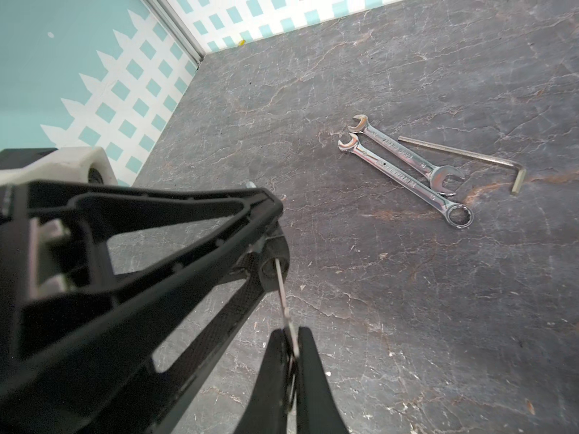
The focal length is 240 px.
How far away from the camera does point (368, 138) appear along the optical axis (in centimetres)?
29.4

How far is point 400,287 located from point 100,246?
0.221m

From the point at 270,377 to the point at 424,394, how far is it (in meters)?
0.180

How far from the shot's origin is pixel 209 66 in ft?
1.886

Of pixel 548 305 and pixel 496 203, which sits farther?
pixel 496 203

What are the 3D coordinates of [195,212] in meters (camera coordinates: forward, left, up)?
(0.093, 0.036, 0.002)

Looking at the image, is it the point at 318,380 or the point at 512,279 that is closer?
the point at 318,380

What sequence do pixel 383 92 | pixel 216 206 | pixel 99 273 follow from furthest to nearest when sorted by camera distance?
pixel 383 92
pixel 216 206
pixel 99 273

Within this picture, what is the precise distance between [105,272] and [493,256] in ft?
0.837

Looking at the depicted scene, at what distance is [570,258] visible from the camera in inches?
6.99

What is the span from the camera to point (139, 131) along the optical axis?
59.1 cm

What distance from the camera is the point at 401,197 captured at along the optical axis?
0.251 m

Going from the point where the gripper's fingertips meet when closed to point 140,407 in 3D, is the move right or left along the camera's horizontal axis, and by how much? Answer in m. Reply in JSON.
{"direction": "left", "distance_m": 0.047}

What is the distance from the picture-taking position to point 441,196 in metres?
0.226

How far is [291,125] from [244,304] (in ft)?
1.016

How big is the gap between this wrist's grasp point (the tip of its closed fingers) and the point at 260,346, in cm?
18.6

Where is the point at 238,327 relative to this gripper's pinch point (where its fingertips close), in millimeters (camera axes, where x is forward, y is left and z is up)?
(5, 21, 5)

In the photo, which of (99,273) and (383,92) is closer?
(99,273)

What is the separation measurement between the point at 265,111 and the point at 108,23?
16.50 inches

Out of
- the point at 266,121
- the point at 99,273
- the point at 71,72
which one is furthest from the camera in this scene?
the point at 71,72

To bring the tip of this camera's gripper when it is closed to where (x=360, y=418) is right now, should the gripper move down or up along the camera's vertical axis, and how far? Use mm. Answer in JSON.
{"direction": "down", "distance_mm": 105}

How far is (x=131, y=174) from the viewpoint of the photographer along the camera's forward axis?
1.939 ft

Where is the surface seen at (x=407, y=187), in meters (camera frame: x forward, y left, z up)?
(0.244, -0.120, 0.029)

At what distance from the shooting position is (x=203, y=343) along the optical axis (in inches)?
3.72

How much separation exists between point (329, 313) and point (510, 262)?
6.11 inches

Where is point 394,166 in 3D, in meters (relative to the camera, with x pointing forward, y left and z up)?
(0.265, -0.116, 0.053)

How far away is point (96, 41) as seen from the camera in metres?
0.495
